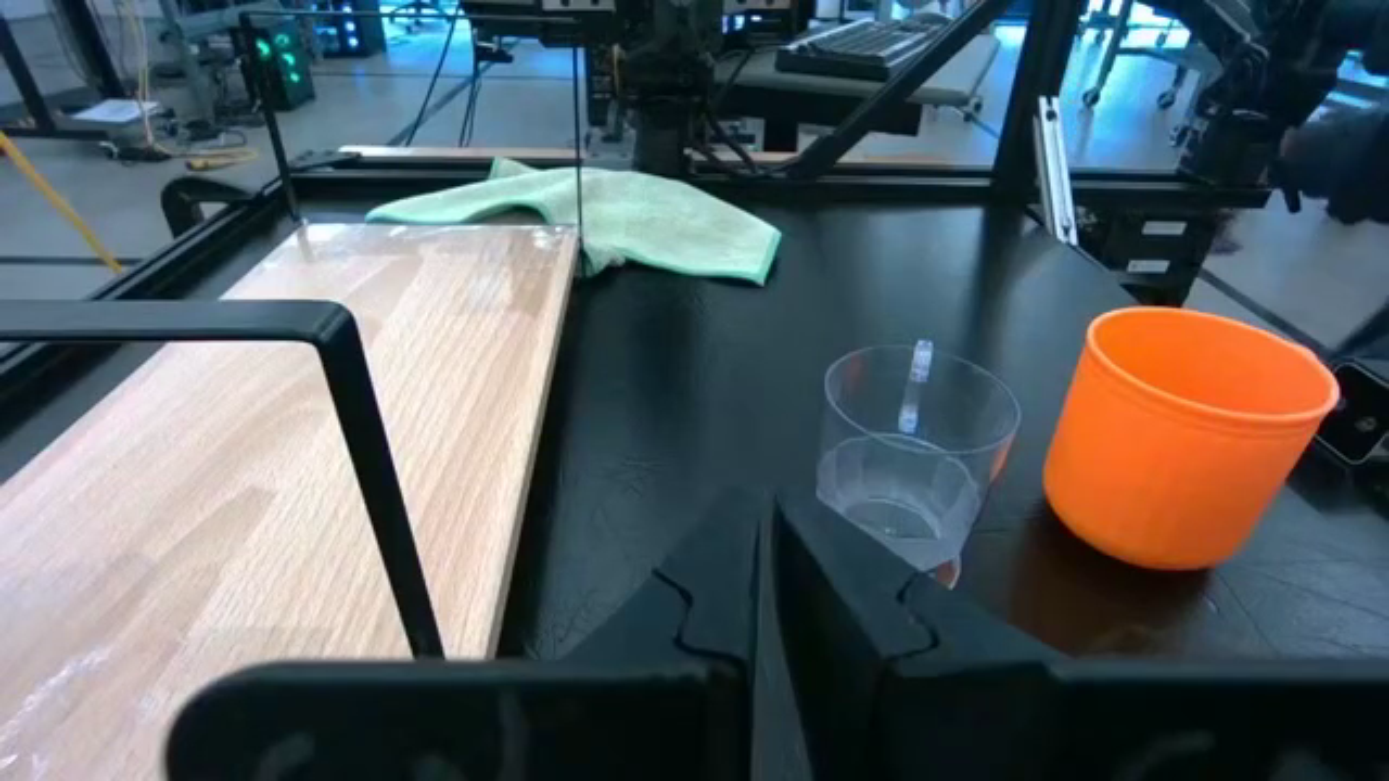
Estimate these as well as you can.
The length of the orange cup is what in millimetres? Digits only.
112

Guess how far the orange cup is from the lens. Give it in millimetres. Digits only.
257

